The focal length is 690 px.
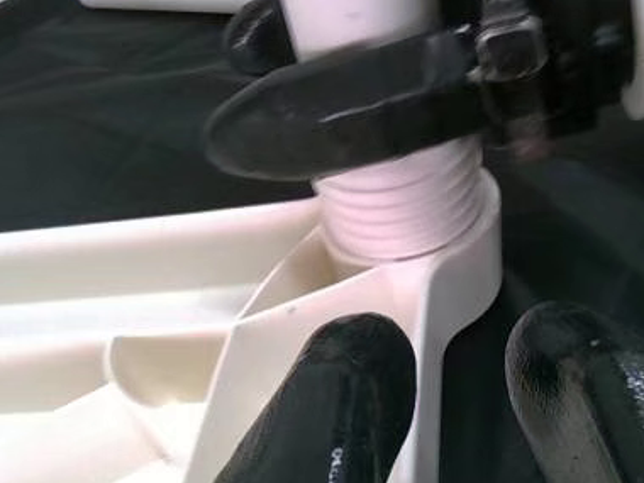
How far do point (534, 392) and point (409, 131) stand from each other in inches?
2.75

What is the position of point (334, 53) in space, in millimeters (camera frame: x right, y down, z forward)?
(3, -38, 143)

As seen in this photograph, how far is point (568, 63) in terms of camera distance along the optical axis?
13.7cm

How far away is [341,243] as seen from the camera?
0.591ft

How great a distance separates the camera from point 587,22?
0.429ft

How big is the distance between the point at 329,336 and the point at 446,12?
3.26 inches

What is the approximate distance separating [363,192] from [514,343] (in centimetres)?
7.4

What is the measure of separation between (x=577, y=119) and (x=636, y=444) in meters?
0.101

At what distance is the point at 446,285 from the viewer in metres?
0.176

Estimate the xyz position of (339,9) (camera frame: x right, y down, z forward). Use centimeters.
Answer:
(0.4, -4.6, 14.1)

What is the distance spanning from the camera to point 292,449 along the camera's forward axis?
66 millimetres

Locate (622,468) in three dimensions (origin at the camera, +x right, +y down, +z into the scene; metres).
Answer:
(0.028, 0.021, 0.060)

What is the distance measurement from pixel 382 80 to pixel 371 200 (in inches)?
1.41

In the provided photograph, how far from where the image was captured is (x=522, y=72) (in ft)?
0.433

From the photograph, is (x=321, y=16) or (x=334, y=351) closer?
(x=334, y=351)

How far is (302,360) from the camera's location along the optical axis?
0.273ft

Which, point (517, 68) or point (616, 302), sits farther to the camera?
point (616, 302)

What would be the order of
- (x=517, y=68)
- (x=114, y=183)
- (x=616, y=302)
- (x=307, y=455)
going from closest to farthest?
(x=307, y=455)
(x=517, y=68)
(x=616, y=302)
(x=114, y=183)

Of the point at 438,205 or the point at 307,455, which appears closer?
the point at 307,455

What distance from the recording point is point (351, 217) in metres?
0.172

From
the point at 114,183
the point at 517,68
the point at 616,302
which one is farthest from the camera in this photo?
the point at 114,183

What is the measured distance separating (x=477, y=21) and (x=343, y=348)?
0.082 meters

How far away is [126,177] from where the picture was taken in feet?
0.972
